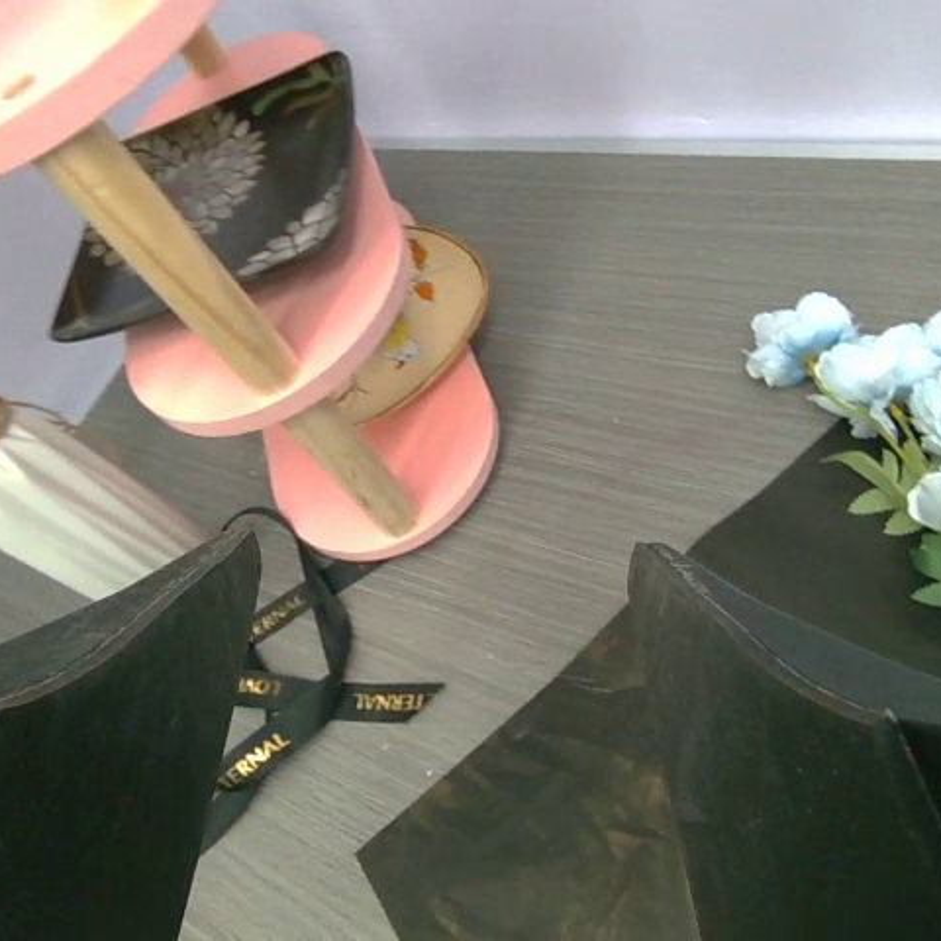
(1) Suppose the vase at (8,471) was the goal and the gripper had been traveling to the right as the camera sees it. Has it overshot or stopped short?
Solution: overshot
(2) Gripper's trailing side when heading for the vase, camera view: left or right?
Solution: right
